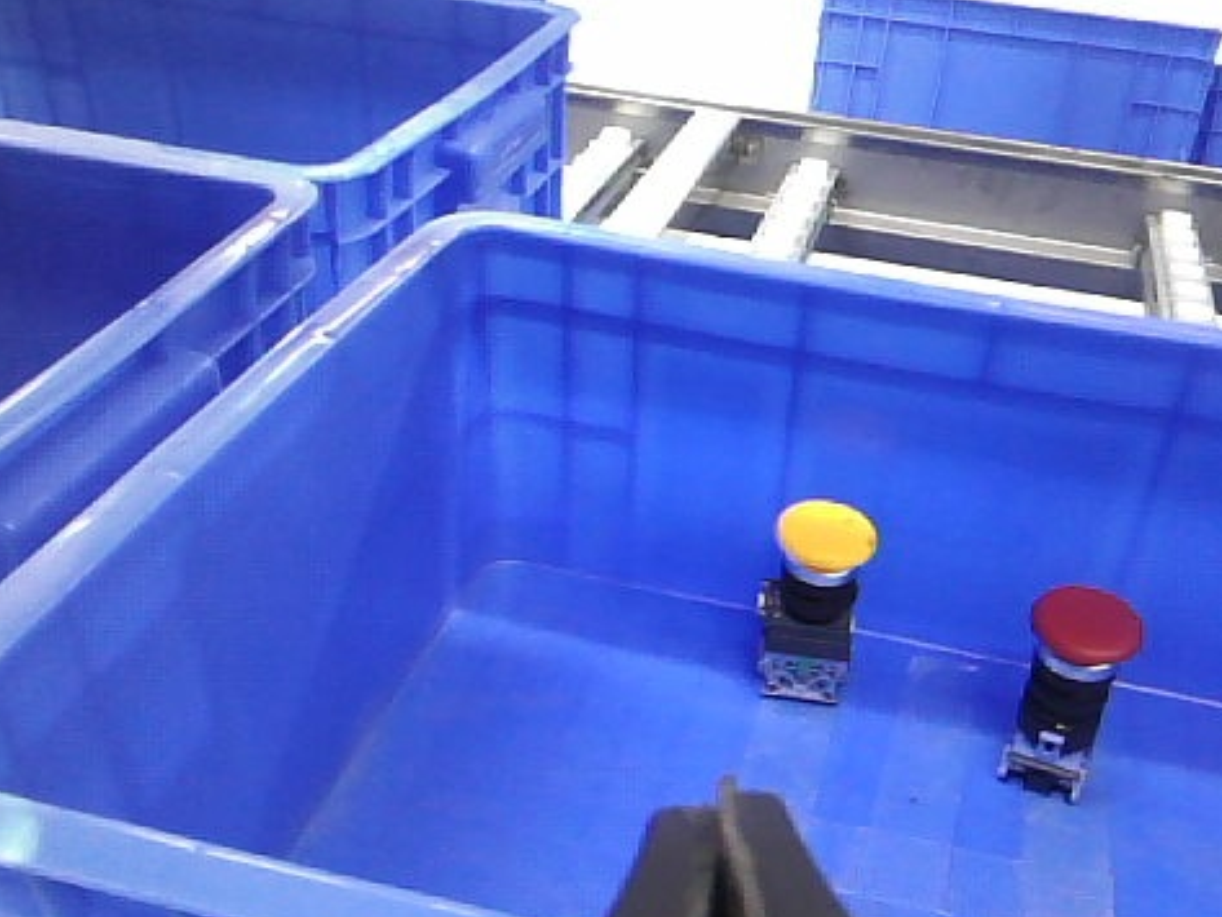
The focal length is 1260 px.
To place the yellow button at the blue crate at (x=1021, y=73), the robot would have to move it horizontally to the right in the image.
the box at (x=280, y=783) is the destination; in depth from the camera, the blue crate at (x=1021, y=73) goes closer
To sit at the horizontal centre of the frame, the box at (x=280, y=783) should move right.
